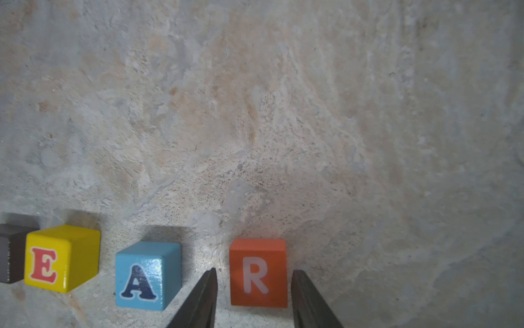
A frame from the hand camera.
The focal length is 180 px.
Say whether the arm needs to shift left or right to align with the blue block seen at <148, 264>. The answer is left.
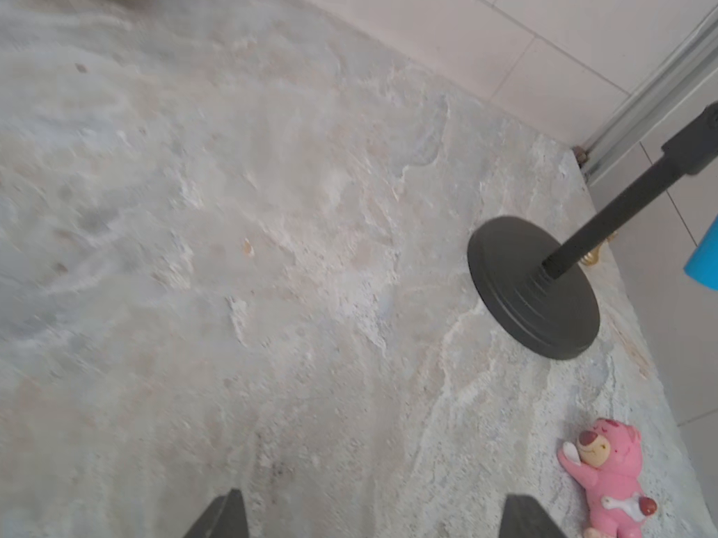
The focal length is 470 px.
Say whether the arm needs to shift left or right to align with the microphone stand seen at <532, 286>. The answer is right.
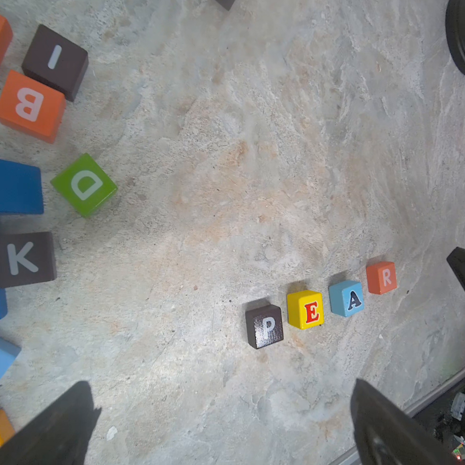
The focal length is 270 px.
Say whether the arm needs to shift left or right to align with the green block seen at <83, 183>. The answer is left.
